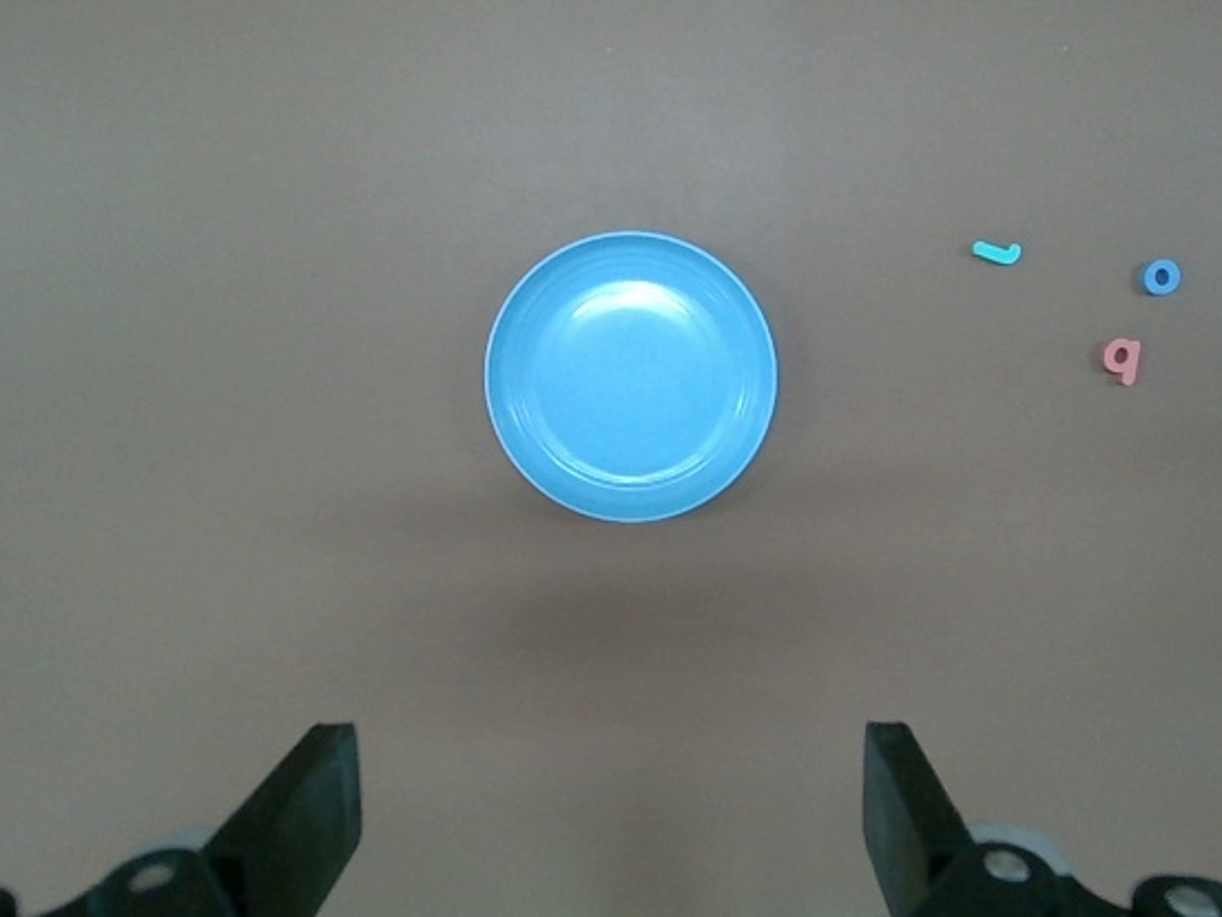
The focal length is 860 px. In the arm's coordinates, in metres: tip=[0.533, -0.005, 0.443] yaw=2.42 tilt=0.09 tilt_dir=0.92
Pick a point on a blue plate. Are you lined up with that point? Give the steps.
Blue plate: pixel (629, 357)
Where the gripper would land: (649, 395)
Error right in the image ≈ -0.013 m
Error up in the image ≈ 0.027 m
Image right, in the arm's axes = (cos(yaw), sin(yaw)) = (cos(2.42), sin(2.42)) = (-0.751, 0.661)
Image up, in the arm's axes = (-sin(yaw), cos(yaw)) = (-0.661, -0.751)
Move = error right × image right + error up × image up = -0.013 × (-0.751, 0.661) + 0.027 × (-0.661, -0.751) = (-0.008, -0.029) m
New position = tip + move = (0.533, -0.005) + (-0.008, -0.029) = (0.525, -0.034) m
Length of the move = √((-0.008)² + (-0.029)²) = 0.030 m
Lined up (within 0.02 m)? 0.030 ≥ 0.02, so no
